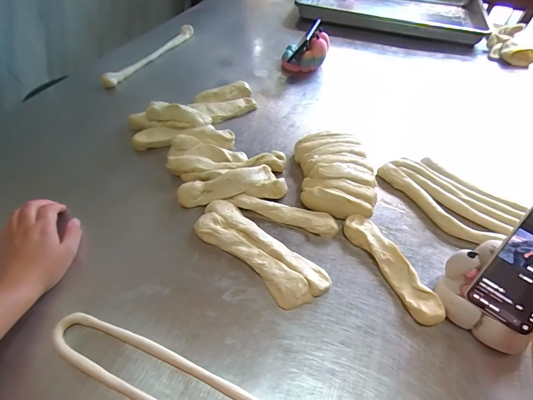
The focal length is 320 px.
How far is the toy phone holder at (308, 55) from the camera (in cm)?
78.9
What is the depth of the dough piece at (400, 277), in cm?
42.7
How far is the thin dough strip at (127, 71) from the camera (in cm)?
77.5
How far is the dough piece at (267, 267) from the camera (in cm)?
42.5
